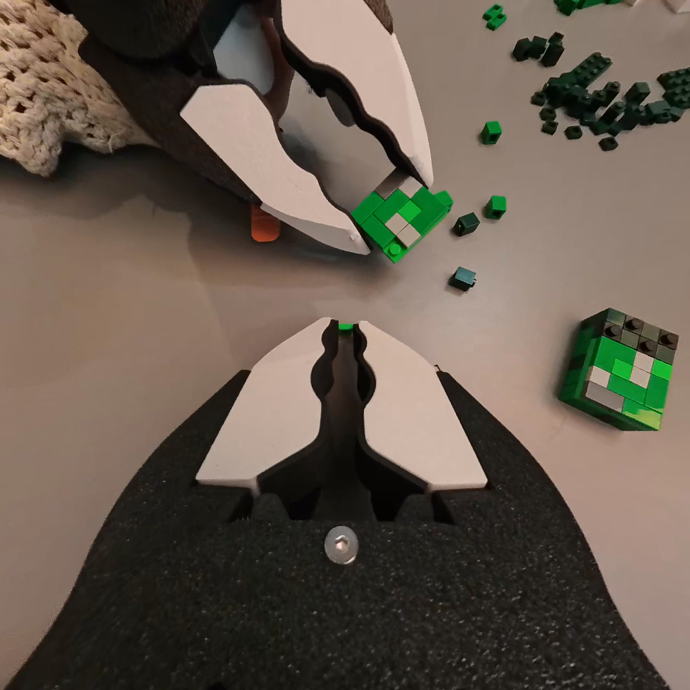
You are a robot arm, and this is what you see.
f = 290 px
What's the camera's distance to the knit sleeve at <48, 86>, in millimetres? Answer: 147 millimetres, roughly.
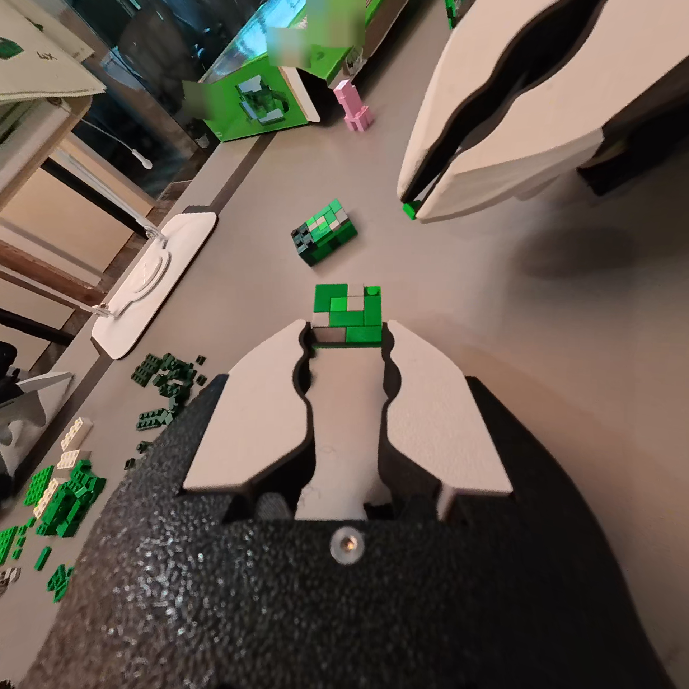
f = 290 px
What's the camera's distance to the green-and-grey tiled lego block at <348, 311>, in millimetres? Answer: 135 millimetres, roughly.
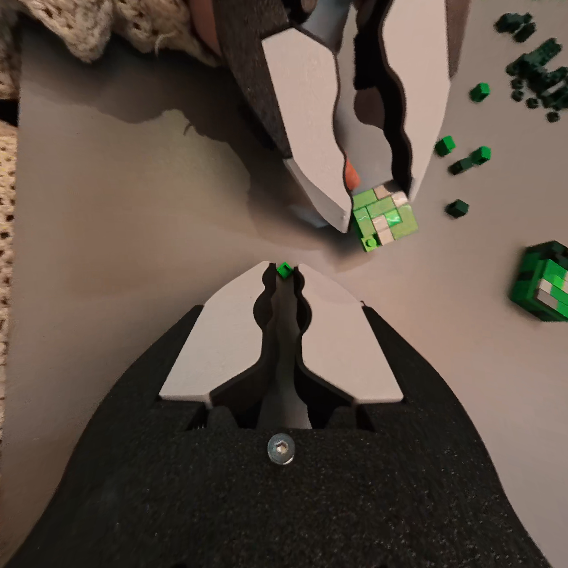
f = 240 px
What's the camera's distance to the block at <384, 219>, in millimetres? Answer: 133 millimetres, roughly.
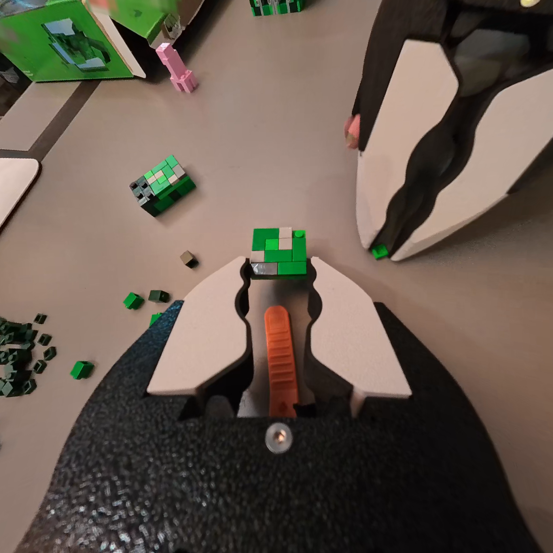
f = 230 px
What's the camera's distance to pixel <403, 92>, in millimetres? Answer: 99 millimetres, roughly.
